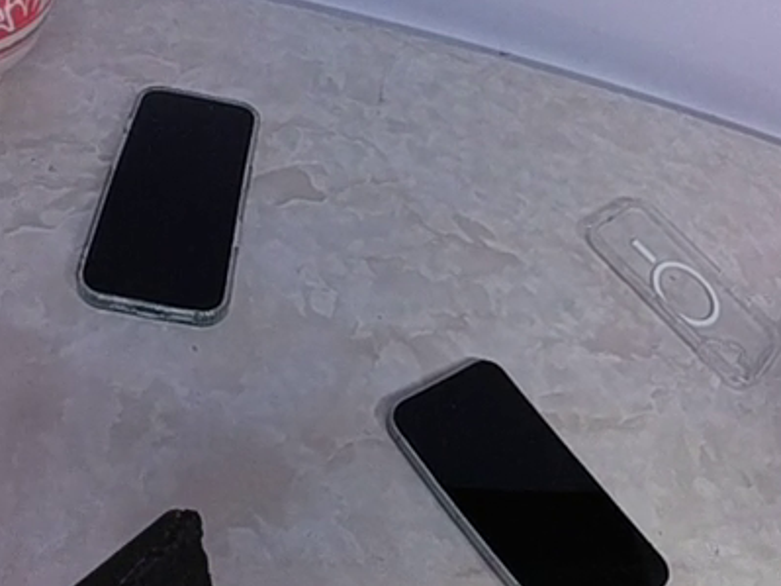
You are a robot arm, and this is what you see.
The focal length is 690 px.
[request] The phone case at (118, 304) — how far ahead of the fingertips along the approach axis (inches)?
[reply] 6.8
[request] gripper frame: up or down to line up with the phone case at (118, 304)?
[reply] down
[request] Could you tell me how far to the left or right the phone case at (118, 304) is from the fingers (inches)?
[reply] 6.7 to the left
